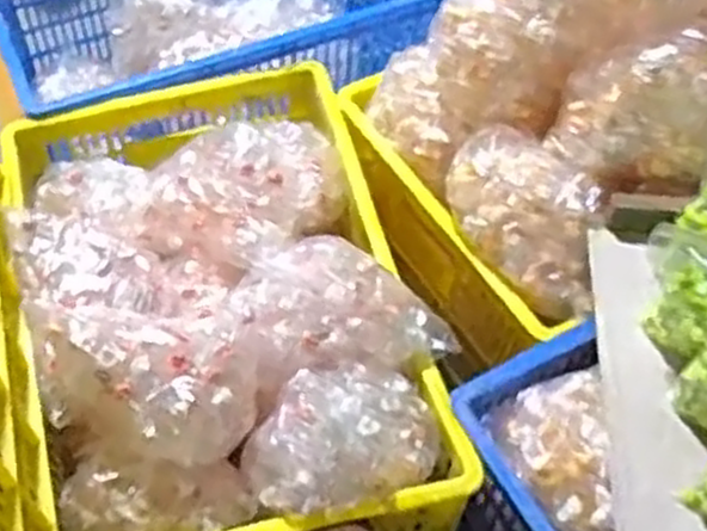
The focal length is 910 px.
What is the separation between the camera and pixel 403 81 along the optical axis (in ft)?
3.766

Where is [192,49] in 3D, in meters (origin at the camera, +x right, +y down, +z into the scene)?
(-0.261, -0.351, 1.443)

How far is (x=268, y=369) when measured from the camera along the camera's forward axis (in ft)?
3.128

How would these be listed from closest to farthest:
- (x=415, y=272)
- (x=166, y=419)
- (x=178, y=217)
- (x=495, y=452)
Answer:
(x=166, y=419) → (x=495, y=452) → (x=178, y=217) → (x=415, y=272)

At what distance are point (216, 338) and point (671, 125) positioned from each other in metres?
0.520

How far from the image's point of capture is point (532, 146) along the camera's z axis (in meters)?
1.050

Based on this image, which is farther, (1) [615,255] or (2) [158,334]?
(1) [615,255]

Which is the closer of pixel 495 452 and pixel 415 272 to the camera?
pixel 495 452

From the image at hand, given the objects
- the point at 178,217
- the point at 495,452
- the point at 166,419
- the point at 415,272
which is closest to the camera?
the point at 166,419

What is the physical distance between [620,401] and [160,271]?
1.685ft

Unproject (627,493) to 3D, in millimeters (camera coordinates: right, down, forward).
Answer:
(251, 211, 880)

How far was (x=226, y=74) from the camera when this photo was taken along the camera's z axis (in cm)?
126.7

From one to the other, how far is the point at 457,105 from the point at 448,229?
0.152 meters

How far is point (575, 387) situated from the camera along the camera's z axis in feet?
3.101

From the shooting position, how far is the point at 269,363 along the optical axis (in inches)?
37.61

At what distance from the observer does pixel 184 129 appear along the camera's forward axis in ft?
4.174

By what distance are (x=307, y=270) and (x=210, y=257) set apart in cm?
13.2

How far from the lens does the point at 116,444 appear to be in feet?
2.975

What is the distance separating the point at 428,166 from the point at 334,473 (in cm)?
43.8

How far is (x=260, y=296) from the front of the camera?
97.0cm

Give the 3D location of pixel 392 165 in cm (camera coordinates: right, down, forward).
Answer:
(4.8, -13.0, 118.5)

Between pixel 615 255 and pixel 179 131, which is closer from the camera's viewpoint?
pixel 615 255

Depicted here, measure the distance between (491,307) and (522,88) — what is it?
0.907 feet
